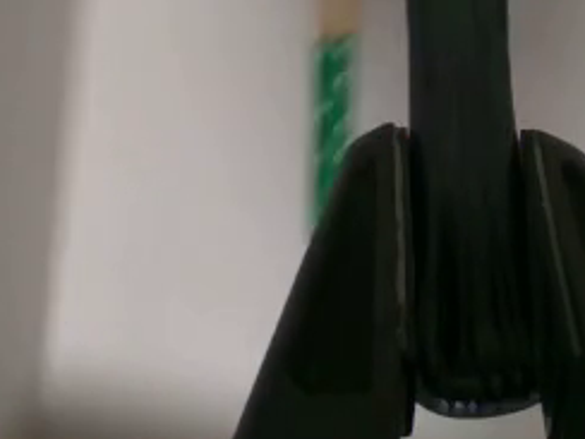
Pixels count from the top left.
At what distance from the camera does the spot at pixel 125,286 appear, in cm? 33.8 cm
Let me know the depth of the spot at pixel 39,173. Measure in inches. 12.5 in
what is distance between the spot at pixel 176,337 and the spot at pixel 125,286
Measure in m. 0.029 m
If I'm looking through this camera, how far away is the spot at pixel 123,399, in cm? 35.1 cm
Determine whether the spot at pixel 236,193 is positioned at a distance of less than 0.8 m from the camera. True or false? true
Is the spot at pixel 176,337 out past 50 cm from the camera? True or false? false
